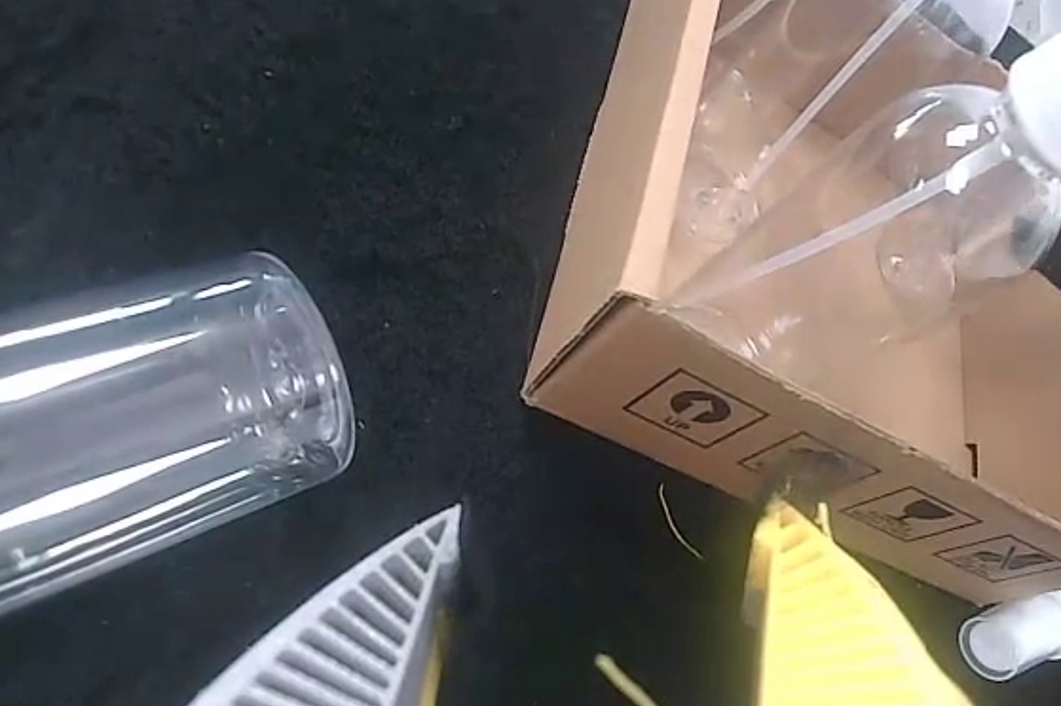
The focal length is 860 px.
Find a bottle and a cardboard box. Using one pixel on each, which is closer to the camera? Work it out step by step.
Bottle: pixel (936, 204), depth ≈ 15.8 cm
Cardboard box: pixel (986, 464), depth ≈ 25.7 cm
Depths: 15.8 < 25.7
Closer: bottle
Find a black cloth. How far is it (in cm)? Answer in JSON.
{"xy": [374, 126], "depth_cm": 22.0}
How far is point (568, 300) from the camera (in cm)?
19.7
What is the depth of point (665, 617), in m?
0.200
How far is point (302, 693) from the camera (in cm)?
9.1
